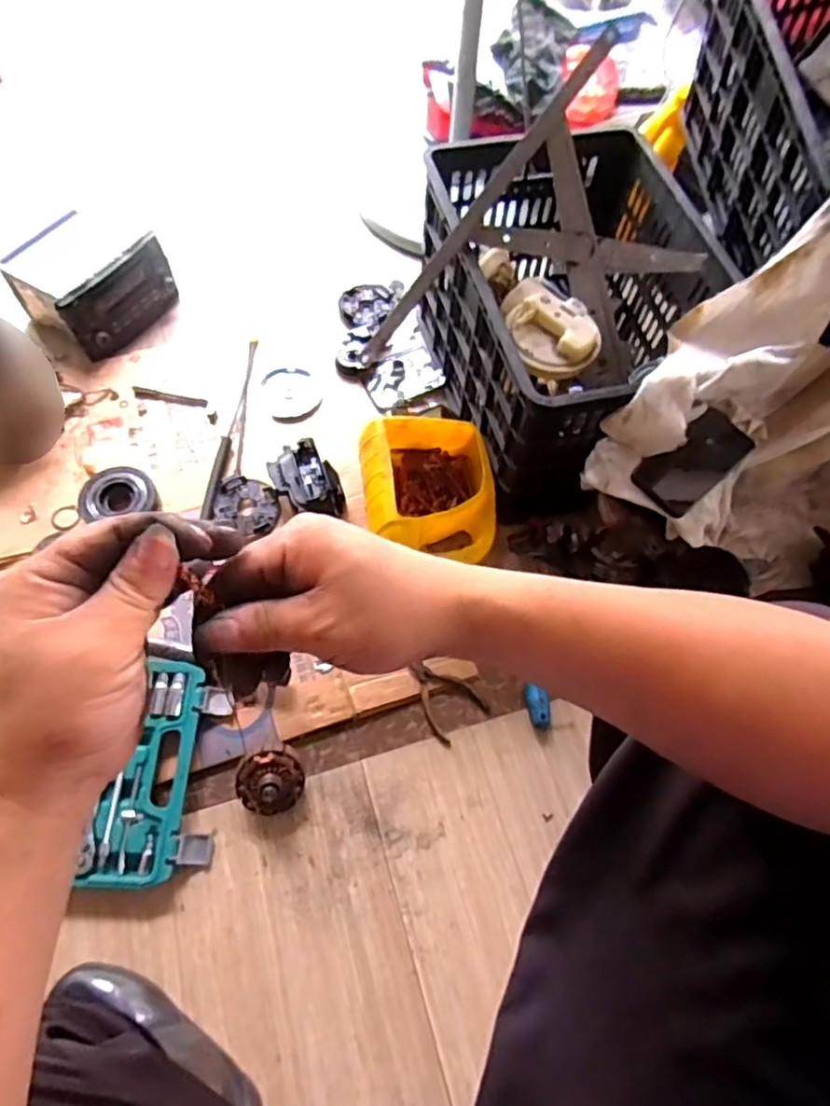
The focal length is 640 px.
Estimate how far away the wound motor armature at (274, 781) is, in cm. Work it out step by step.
Edge pixels: (234, 781), (305, 781)
Physical span ≈ 8.3 cm
Apparent span = 305 - 234 = 71 px
Distance = focal length · physical span / apparent span = 640 · 8.3 / 71 = 74.8 cm
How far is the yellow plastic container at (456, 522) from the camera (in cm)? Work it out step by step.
Edge pixels: (439, 417), (439, 556)
Physical span ≈ 19.6 cm
Apparent span = 556 - 417 = 139 px
Distance = focal length · physical span / apparent span = 640 · 19.6 / 139 = 90.2 cm
